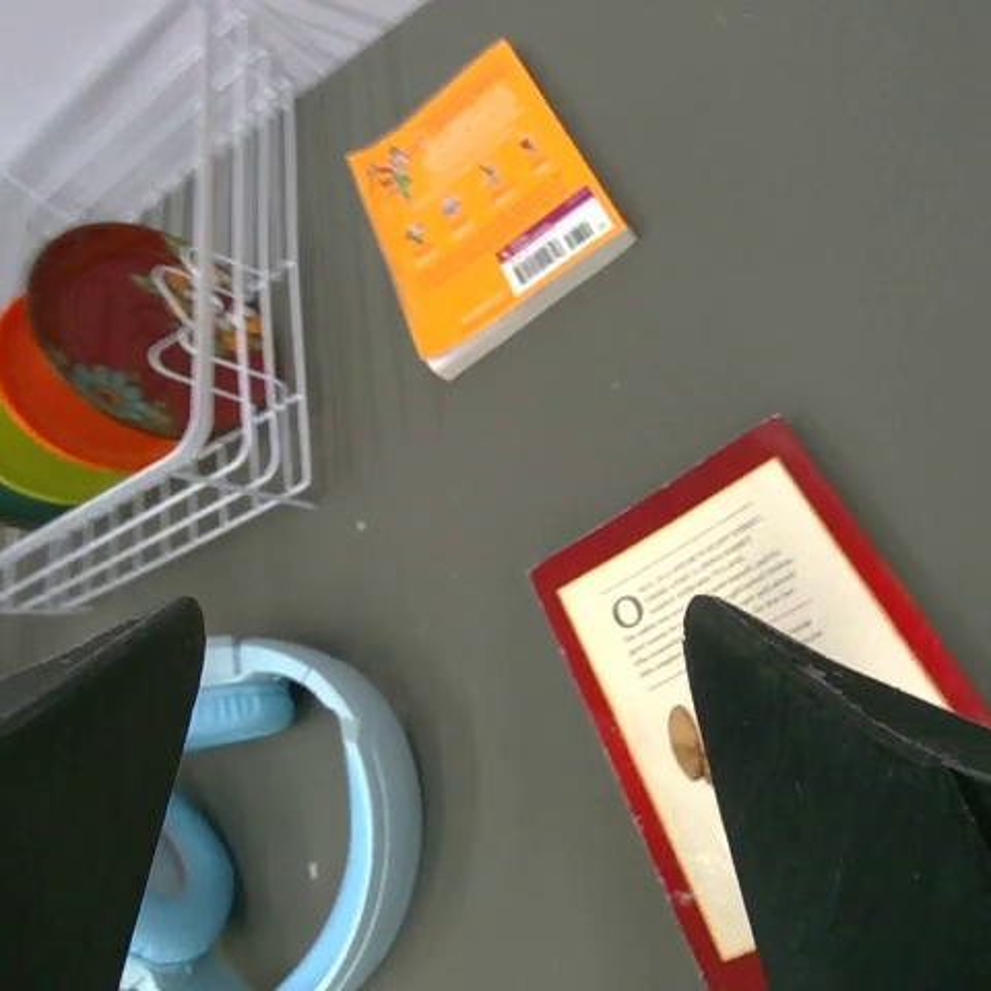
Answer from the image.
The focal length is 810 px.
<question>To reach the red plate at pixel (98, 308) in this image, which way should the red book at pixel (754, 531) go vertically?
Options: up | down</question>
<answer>up</answer>
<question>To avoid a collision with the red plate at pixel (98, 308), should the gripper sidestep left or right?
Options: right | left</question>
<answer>right</answer>
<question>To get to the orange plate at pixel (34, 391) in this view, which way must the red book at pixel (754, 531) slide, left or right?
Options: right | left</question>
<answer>left</answer>
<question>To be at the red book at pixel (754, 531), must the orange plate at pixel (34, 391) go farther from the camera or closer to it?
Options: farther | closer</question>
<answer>closer</answer>
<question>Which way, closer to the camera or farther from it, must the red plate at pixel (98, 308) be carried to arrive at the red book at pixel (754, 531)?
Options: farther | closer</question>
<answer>closer</answer>
